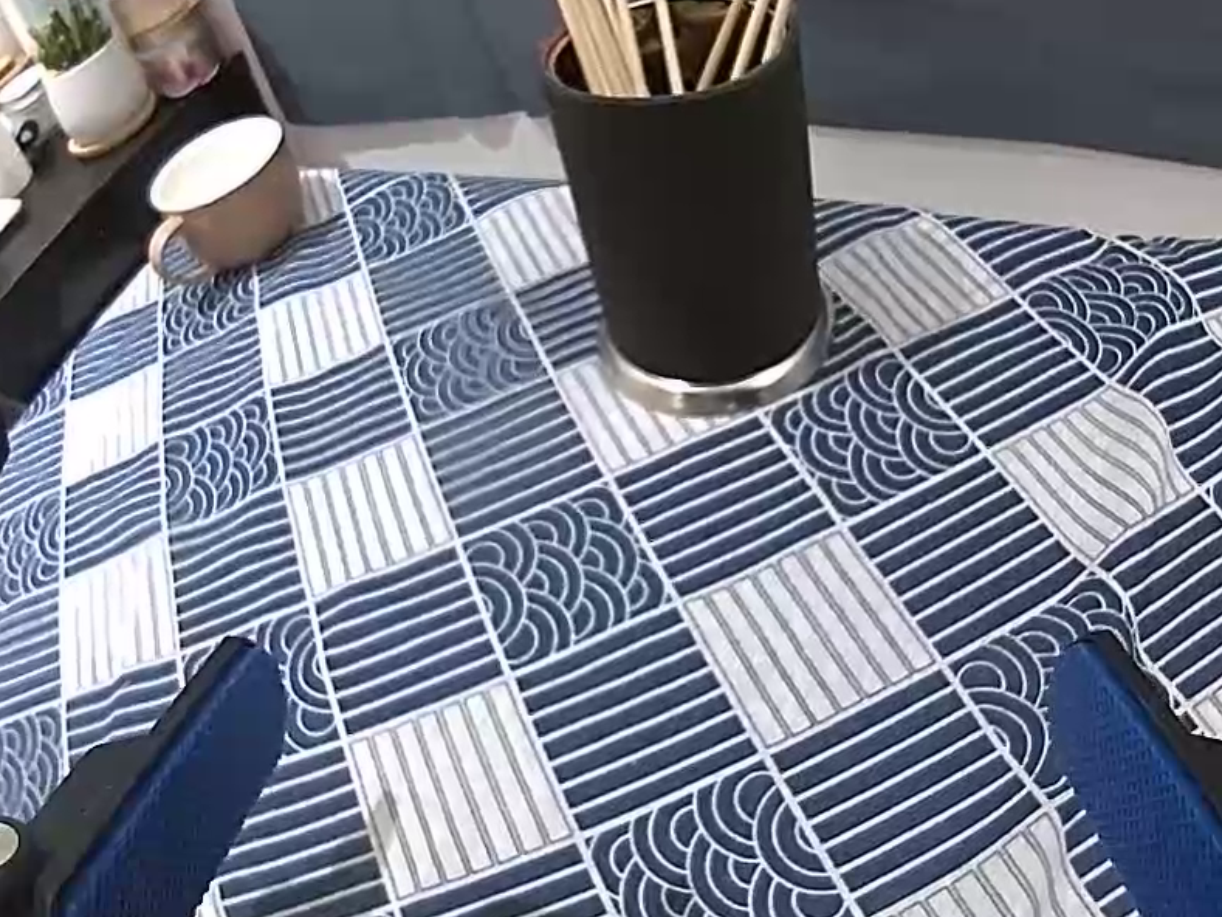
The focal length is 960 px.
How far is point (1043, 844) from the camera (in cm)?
27.9
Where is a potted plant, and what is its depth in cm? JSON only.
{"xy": [101, 99], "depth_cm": 61.0}
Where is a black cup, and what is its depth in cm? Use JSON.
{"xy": [686, 189], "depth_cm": 36.2}
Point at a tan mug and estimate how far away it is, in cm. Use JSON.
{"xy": [231, 189], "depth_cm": 54.4}
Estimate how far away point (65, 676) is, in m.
0.392
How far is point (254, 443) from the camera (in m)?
0.476
